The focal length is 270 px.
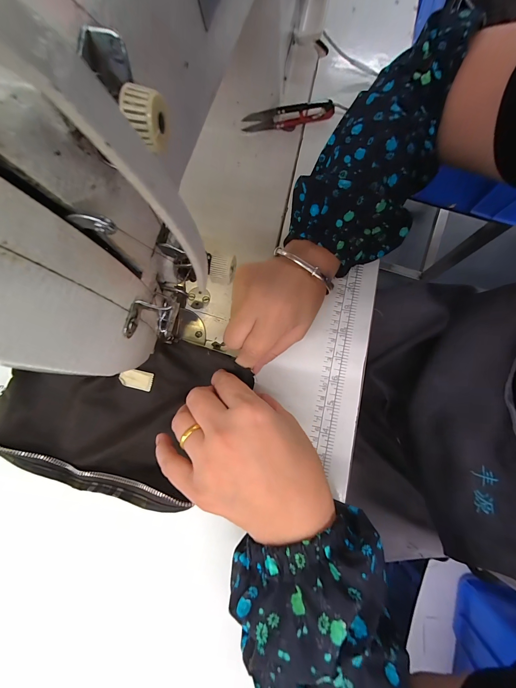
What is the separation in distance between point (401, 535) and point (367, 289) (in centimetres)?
34.1

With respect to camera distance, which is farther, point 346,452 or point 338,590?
point 346,452

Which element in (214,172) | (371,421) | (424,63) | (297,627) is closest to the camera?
(297,627)

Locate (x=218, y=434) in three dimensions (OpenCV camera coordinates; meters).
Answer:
(-0.026, 0.059, 0.173)

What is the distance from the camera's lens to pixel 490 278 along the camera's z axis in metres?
0.80

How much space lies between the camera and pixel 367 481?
1.311 ft

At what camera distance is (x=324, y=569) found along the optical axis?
0.16m

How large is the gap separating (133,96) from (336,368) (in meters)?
0.25

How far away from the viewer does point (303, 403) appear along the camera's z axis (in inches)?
10.57

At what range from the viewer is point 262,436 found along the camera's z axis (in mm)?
174

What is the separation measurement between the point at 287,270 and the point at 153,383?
6.82 inches

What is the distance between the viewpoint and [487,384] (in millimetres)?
250

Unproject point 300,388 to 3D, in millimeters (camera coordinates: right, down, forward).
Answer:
(43, 45, 271)

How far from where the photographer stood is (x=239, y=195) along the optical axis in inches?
12.16

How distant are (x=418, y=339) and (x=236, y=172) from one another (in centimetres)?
34.7

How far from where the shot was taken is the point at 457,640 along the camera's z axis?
506 mm

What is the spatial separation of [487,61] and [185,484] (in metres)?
0.40

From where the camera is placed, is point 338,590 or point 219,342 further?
point 219,342

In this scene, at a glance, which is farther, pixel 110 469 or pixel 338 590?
pixel 110 469

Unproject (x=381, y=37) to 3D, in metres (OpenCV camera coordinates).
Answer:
(0.242, -0.601, 0.523)

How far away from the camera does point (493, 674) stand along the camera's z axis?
0.19m

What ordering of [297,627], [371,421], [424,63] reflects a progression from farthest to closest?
[371,421] → [424,63] → [297,627]

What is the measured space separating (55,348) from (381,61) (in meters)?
0.88
